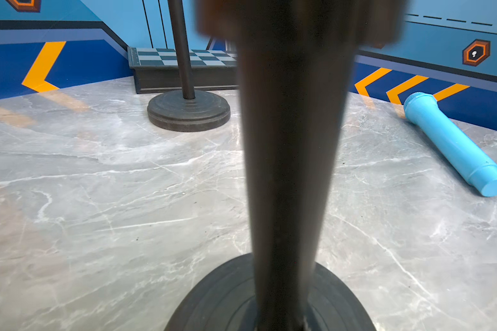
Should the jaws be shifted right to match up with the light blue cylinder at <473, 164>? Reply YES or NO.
YES
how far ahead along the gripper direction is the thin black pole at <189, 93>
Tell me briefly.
Approximately 0.266 metres.
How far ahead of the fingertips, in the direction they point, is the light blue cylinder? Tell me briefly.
The light blue cylinder: 0.174 metres.
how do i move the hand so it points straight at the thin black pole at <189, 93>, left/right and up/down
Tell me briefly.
0.128 metres left and 0.062 metres up, roughly.
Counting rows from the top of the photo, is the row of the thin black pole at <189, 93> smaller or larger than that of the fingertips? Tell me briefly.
The row number is smaller for the thin black pole at <189, 93>.
